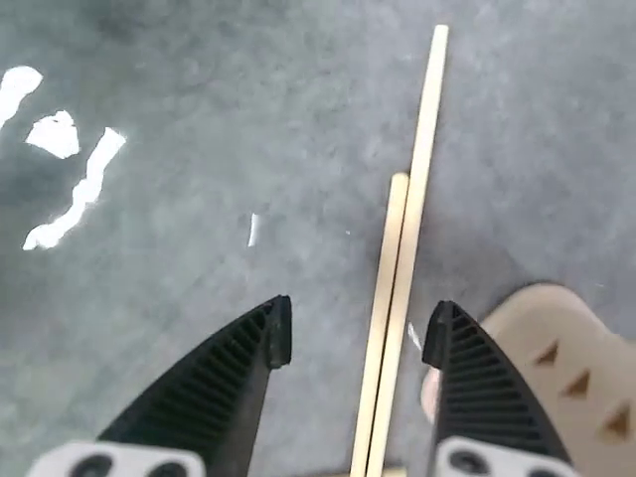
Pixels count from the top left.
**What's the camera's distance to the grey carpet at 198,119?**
~149 millimetres

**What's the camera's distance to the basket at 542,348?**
~148 millimetres

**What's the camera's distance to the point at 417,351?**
~172 millimetres

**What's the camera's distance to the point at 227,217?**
~157 millimetres

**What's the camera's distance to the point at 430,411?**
~178 millimetres

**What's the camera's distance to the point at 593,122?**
~155 millimetres

